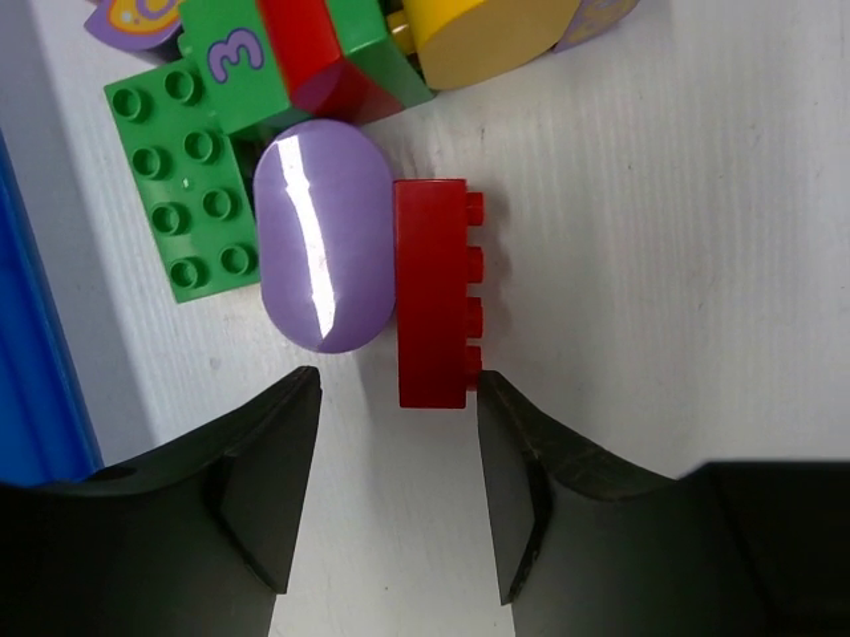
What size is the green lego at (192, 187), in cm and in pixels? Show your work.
Actual size: about 6.3 cm
Edge pixels: (153, 69), (226, 289)
Apparent size = sqrt((226 - 153)^2 + (289 - 69)^2) = 232 px
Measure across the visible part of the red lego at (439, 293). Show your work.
Actual size: about 6.2 cm
Edge pixels: (439, 181), (439, 408)
Apparent size = 408 - 181 = 227 px
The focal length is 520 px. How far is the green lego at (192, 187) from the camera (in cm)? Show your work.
Distance from the camera = focal length * actual size / apparent size = 520 * 6.3 / 232 = 14.1 cm
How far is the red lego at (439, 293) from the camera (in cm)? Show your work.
Distance from the camera = focal length * actual size / apparent size = 520 * 6.2 / 227 = 14.2 cm
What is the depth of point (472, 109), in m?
0.160
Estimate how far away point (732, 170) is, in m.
0.156
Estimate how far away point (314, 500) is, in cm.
19.4
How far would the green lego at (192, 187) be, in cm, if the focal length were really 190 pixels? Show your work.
Distance from the camera = focal length * actual size / apparent size = 190 * 6.3 / 232 = 5.2 cm
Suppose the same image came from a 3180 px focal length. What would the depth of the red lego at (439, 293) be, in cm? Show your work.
Distance from the camera = focal length * actual size / apparent size = 3180 * 6.2 / 227 = 86.9 cm
